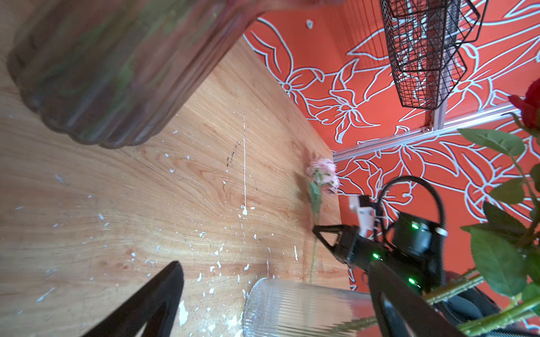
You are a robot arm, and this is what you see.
**teleop check: sideways distance from claw to the pink flower at 323,175?**
Right by 13.8 cm

**If the hand keeps moving straight where it points, how far until the fingertips are level with the pink flower at 323,175?**
38.3 cm

